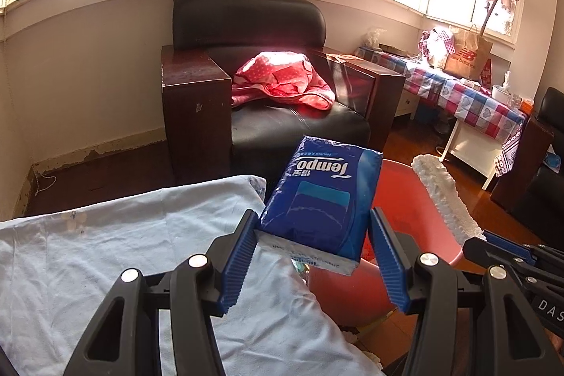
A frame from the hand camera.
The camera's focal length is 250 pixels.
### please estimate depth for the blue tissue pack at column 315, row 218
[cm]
about 11.5 centimeters

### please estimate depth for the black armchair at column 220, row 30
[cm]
about 94.4 centimeters

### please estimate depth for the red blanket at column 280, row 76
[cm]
about 95.4 centimeters

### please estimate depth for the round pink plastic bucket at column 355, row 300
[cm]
about 28.9 centimeters

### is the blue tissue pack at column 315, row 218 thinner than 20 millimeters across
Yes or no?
no

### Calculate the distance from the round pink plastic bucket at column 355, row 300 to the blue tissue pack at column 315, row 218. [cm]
about 25.0 centimeters

